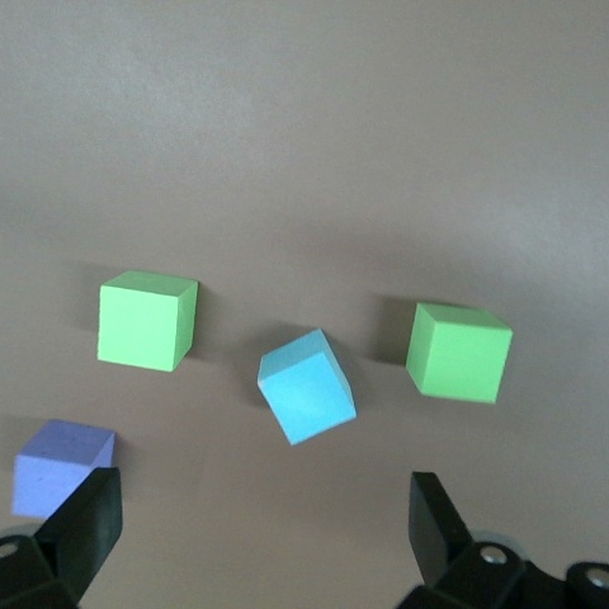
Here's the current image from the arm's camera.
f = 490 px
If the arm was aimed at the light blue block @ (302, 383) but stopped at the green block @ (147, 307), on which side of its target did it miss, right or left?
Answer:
Left.
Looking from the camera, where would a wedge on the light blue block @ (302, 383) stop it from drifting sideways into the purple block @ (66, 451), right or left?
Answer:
Left.
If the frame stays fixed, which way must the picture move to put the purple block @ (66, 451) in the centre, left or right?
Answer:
Right.
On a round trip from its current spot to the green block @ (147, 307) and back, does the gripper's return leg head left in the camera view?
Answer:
No.
